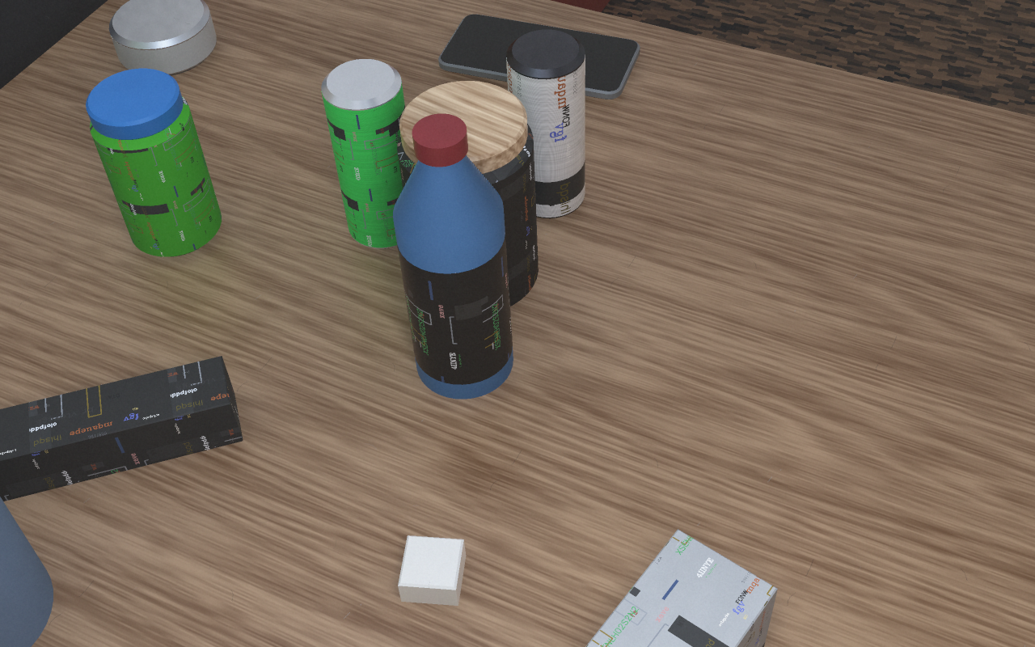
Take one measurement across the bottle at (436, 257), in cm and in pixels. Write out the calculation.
Actual size ≈ 6.3 cm
Edges: (399, 260), (506, 252)
Apparent size = √((506 − 399)² + (260 − 252)²) = 107 px
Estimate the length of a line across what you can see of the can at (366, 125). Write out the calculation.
Actual size ≈ 13.7 cm
Edges: (358, 59), (383, 247)
Apparent size = √((383 − 358)² + (247 − 59)²) = 190 px
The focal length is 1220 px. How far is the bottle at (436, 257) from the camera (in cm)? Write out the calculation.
Depth = focal length × actual size / apparent size = 1220 × 6.3 / 107 = 71.8 cm
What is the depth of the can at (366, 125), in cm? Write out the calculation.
Depth = focal length × actual size / apparent size = 1220 × 13.7 / 190 = 88.0 cm
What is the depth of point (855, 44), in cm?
218.1
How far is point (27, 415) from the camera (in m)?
0.747
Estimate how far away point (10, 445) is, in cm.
73.2
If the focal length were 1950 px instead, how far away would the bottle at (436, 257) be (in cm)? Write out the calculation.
Depth = focal length × actual size / apparent size = 1950 × 6.3 / 107 = 114.8 cm
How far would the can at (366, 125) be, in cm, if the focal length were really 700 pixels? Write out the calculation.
Depth = focal length × actual size / apparent size = 700 × 13.7 / 190 = 50.5 cm
